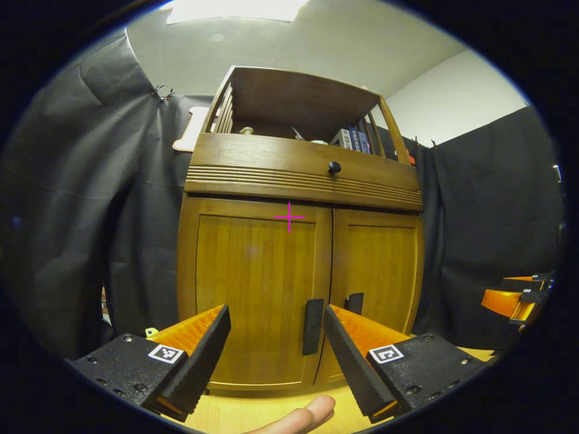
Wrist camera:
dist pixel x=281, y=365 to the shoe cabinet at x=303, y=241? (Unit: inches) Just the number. 11.6
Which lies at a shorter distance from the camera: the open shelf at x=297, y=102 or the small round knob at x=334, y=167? small round knob
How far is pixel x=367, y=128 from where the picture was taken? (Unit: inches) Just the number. 26.0
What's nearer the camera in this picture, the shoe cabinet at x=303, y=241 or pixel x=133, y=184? shoe cabinet at x=303, y=241
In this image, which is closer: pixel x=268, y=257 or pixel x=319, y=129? pixel x=268, y=257
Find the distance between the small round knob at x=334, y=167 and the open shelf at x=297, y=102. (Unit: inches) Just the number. 18.9
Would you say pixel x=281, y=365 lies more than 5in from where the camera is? Yep
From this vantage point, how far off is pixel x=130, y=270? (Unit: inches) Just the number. 18.9
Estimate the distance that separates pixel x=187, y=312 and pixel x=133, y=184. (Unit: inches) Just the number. 22.7
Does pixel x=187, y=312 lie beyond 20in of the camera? Nope
